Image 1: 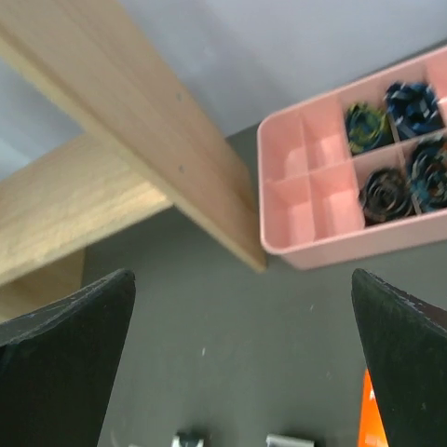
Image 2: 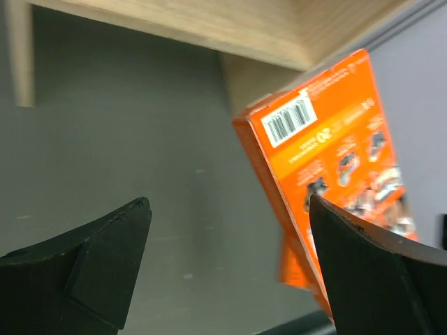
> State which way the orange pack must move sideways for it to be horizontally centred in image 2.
left
